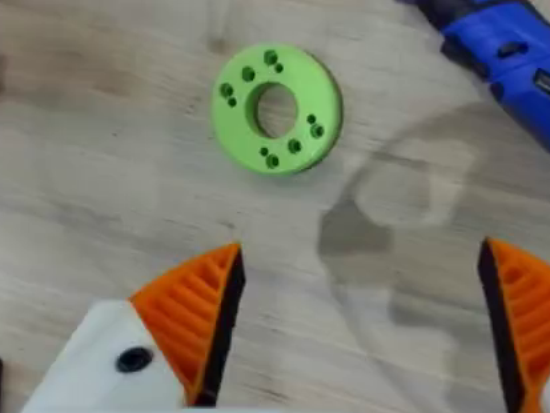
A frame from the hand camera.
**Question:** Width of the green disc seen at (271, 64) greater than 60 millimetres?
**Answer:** yes

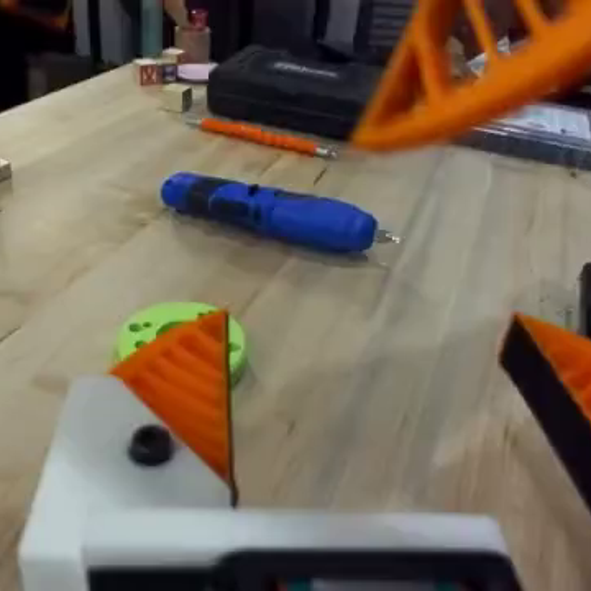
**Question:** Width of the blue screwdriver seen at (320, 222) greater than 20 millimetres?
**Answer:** yes

